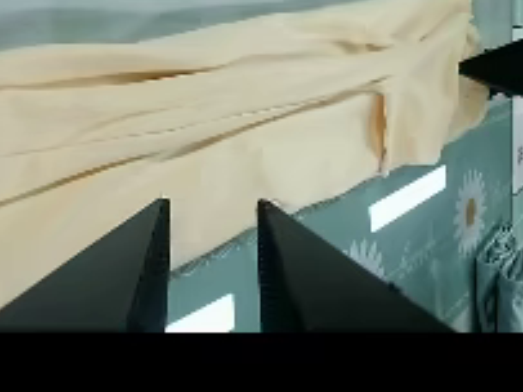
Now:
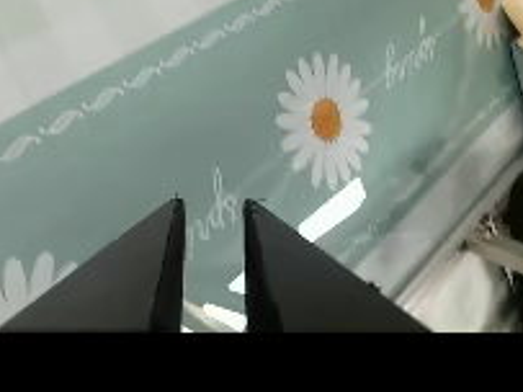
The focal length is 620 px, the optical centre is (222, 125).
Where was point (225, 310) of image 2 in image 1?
out of view
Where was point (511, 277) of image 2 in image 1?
out of view
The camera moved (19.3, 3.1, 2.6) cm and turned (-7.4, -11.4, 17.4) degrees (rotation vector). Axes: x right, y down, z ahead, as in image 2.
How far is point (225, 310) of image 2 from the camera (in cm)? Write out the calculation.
In image 1: out of view, so can't triangulate
Estimated depth: about 46.8 cm
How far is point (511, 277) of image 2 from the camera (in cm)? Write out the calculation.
In image 1: out of view, so can't triangulate
Estimated depth: about 69.0 cm
